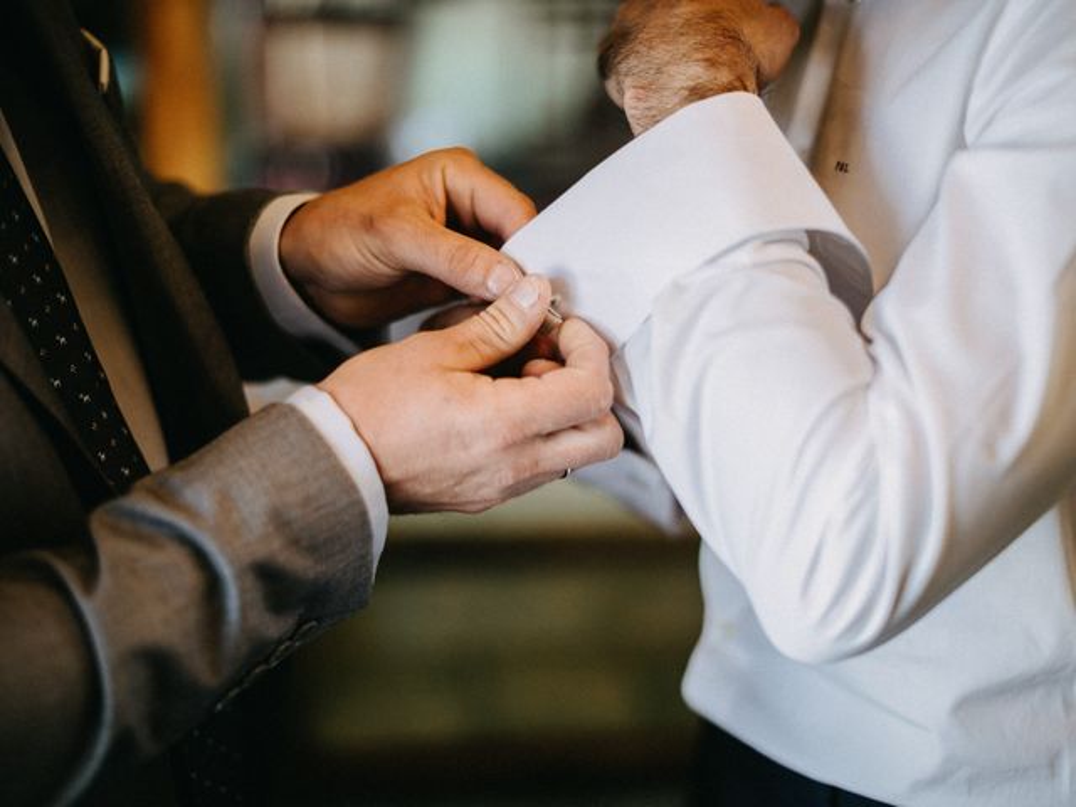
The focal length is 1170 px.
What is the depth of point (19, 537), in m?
0.529
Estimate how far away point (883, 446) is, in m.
0.470
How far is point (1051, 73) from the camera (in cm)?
48.0
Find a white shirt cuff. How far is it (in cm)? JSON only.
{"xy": [683, 214], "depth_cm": 53.3}
